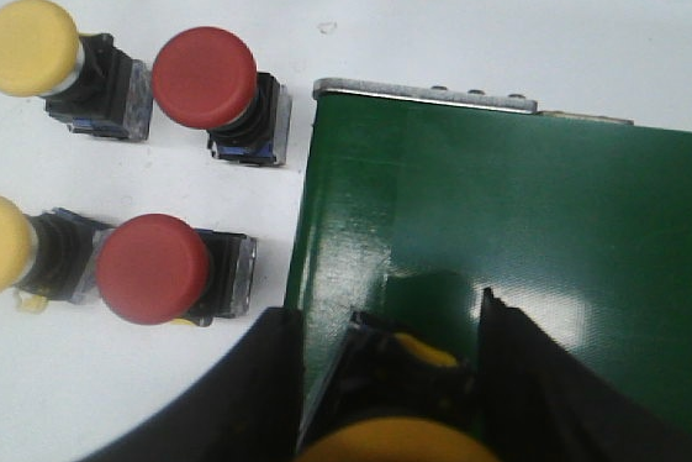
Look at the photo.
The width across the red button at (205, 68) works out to four centimetres.
